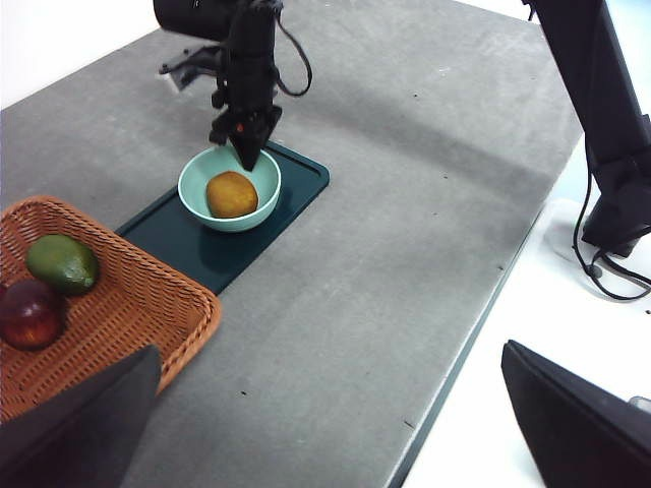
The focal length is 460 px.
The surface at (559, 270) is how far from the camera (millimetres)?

roughly 544 mm

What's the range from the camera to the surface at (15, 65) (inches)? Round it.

roughly 29 in

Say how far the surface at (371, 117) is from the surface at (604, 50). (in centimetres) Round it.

roughly 36 cm

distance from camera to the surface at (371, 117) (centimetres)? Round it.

roughly 73 cm

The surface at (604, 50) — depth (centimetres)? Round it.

roughly 42 cm

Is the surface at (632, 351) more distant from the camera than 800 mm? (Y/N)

N

